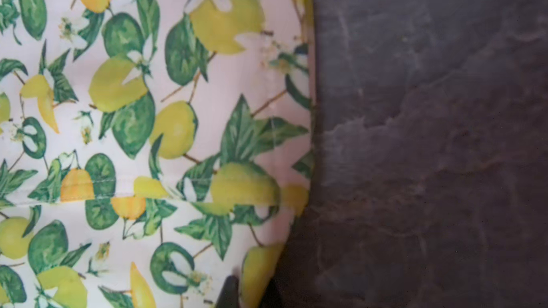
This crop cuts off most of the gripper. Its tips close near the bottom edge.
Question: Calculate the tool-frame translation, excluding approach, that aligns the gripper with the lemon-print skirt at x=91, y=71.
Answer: Left 6.1 centimeters and up 6.1 centimeters.

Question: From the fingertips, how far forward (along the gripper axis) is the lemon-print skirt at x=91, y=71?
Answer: 5.0 centimeters.

